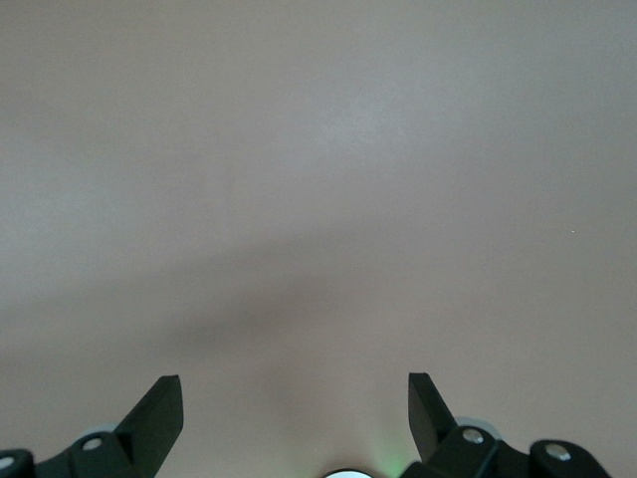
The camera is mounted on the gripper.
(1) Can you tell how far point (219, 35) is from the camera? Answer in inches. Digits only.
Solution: 23.1
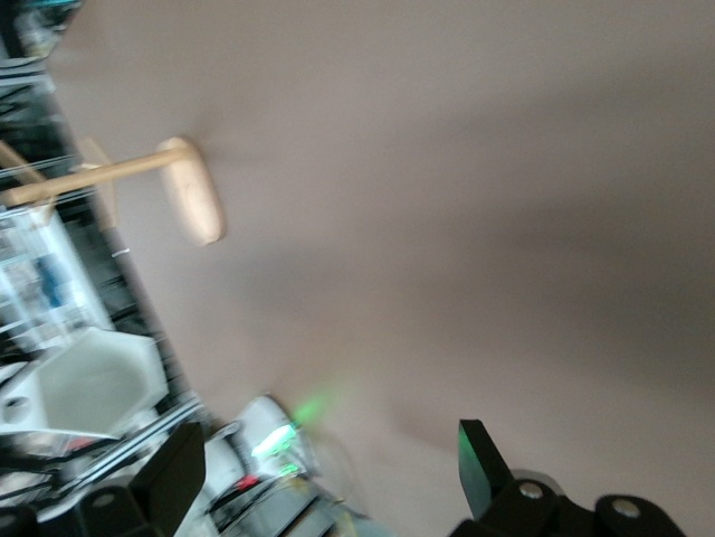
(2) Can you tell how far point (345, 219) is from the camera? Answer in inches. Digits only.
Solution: 23.2
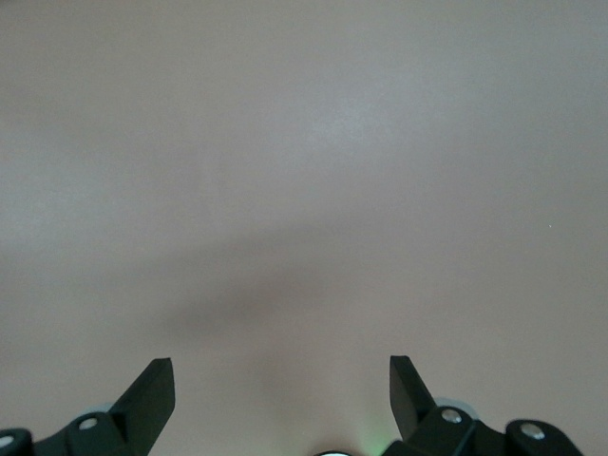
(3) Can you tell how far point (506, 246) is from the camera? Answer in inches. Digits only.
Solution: 25.5
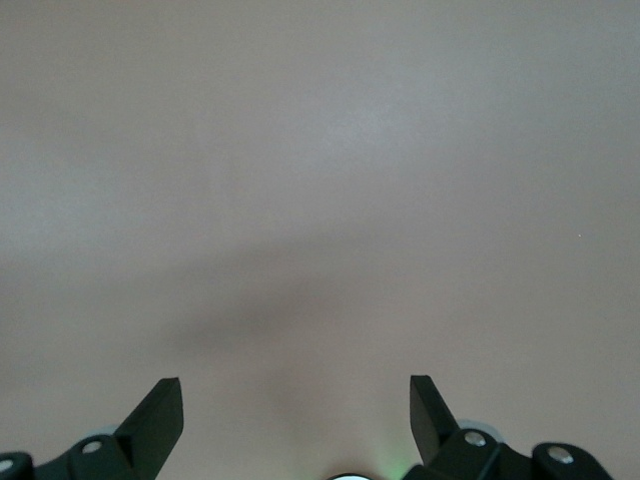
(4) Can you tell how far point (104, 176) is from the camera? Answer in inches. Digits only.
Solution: 24.9
